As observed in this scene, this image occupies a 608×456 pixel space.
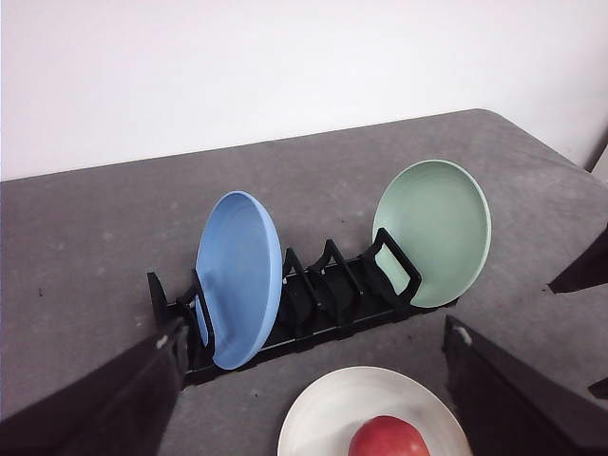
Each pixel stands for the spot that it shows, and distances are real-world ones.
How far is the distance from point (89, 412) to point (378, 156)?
877mm

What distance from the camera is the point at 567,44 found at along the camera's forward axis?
3.598 feet

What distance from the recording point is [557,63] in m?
1.130

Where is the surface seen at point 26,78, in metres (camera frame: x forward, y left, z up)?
(0.652, 0.438, 0.225)

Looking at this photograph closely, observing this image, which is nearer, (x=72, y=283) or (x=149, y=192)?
(x=72, y=283)

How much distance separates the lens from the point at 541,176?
0.922m

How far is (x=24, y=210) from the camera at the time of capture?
26.89 inches

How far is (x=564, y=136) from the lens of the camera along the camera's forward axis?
1376mm

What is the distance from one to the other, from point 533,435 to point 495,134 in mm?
1074

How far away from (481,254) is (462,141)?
55.9 centimetres

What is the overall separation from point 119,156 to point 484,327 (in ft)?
2.243

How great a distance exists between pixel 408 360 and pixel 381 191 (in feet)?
1.177

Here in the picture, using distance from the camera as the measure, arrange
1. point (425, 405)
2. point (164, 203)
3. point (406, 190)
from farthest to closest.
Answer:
1. point (164, 203)
2. point (406, 190)
3. point (425, 405)

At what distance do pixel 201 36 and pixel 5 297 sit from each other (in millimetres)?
490

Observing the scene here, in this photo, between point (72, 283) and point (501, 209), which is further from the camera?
point (501, 209)

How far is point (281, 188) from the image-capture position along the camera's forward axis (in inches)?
31.38

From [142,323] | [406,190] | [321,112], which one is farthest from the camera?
[321,112]

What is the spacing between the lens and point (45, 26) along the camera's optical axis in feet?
2.030

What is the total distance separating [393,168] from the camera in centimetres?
88.8

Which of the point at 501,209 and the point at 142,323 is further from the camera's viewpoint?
the point at 501,209

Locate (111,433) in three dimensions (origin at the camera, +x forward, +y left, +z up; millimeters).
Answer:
(84, 40, -40)

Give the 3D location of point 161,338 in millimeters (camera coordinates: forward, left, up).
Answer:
(109, 39, -28)

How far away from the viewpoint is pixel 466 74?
1034 millimetres
